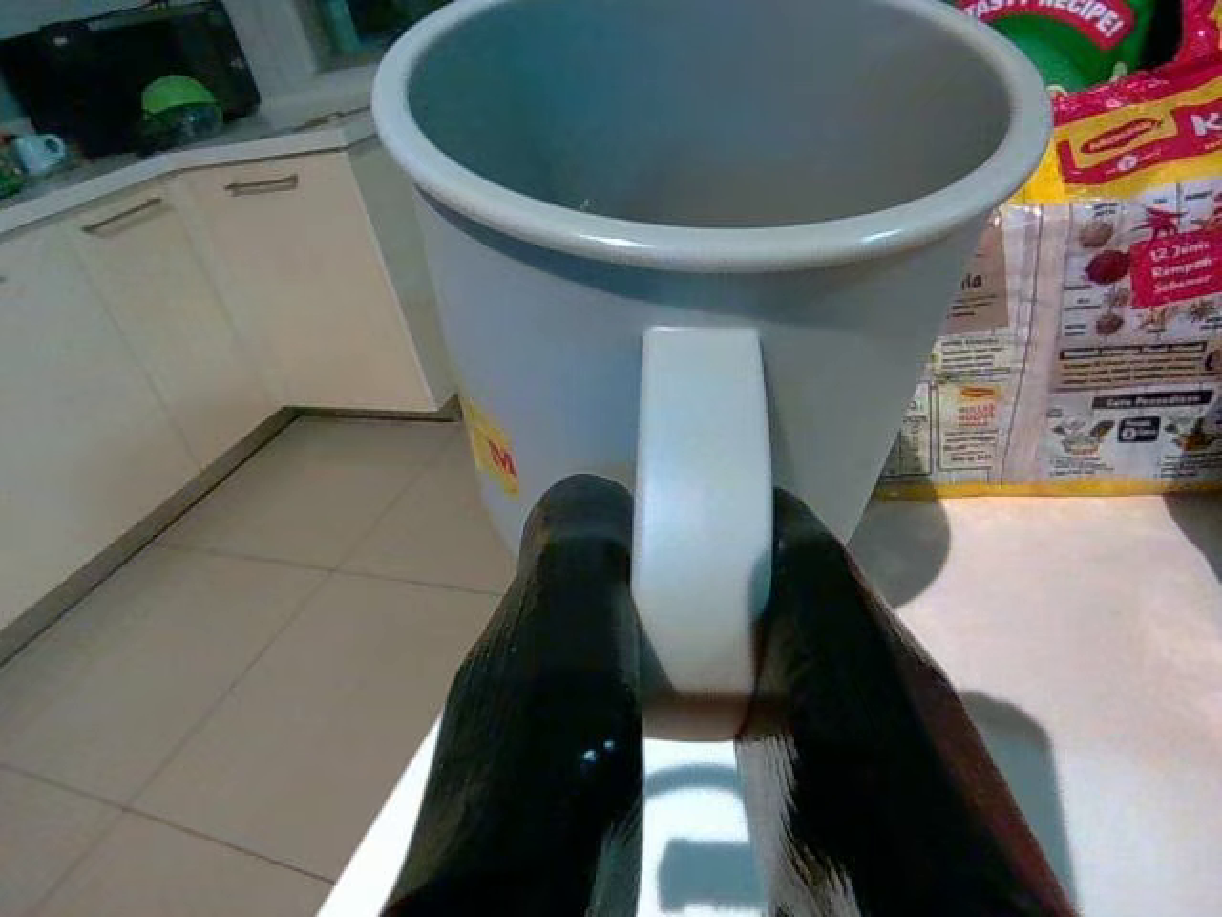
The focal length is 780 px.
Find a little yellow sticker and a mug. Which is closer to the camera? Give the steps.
Little yellow sticker: at (489, 440), depth: about 12.4 cm
Mug: at (722, 319), depth: about 8.5 cm
Depths: 8.5 < 12.4
Answer: mug
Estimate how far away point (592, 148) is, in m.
0.150
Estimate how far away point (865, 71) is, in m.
0.130
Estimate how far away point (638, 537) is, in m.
0.073
